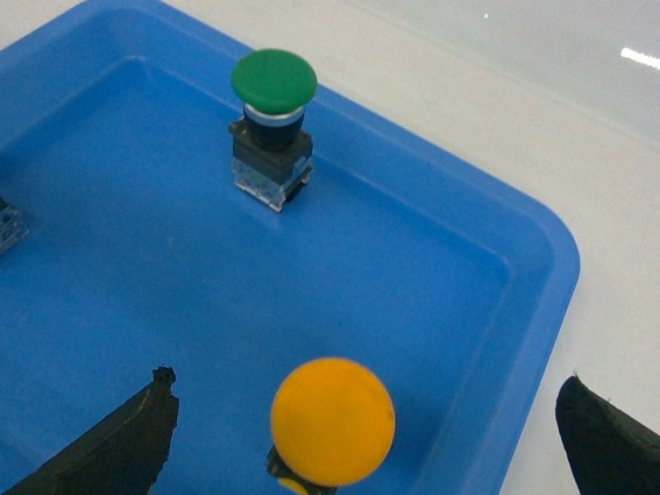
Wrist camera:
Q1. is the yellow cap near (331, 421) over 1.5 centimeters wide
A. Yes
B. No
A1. A. Yes

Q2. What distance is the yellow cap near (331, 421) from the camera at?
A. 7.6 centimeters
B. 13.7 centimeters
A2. B. 13.7 centimeters

